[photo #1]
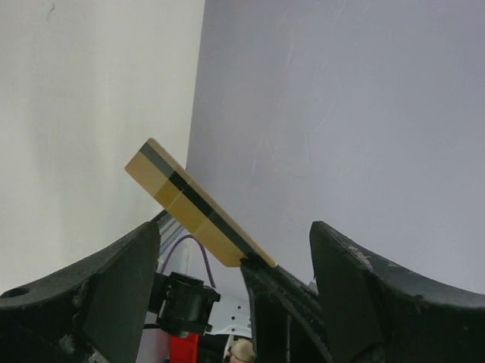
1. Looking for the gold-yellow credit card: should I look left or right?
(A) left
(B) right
(A) left
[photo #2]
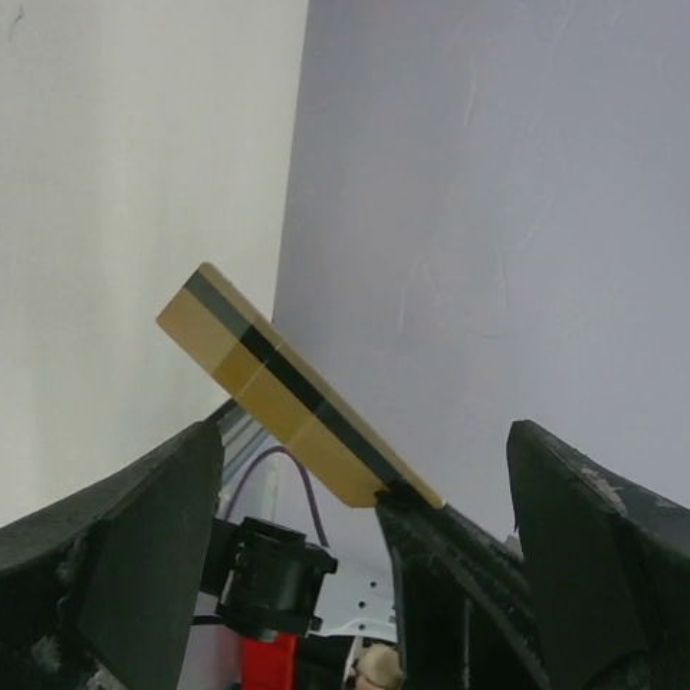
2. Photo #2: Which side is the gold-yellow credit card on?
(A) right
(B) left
(B) left
